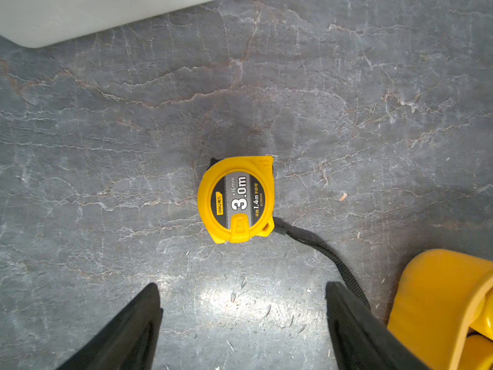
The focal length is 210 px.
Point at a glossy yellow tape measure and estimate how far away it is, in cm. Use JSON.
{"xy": [236, 188], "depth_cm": 14.8}
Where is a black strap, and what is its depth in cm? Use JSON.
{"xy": [284, 229], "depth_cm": 18.8}
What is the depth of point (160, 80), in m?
0.167
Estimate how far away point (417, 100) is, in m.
0.200
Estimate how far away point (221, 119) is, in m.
0.175
